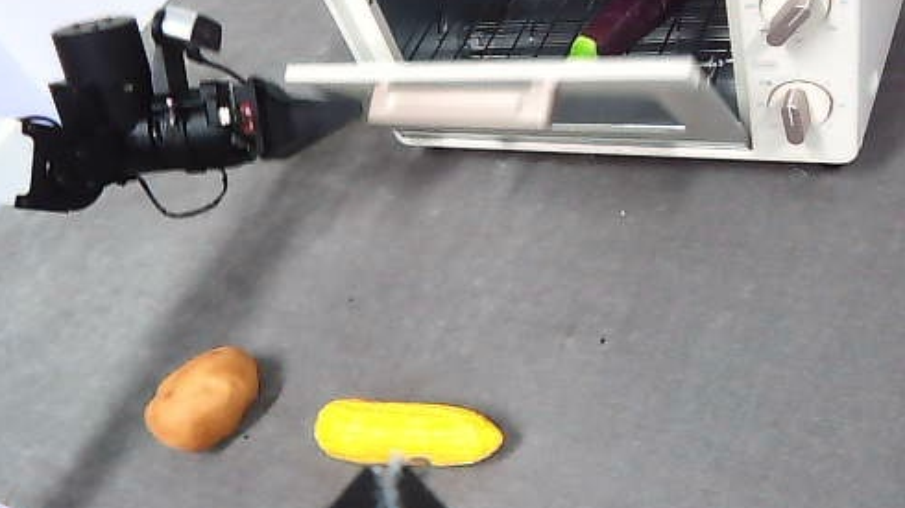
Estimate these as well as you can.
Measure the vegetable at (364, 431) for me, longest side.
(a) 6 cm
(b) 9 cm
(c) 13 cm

c

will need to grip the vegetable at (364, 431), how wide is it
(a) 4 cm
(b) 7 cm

a

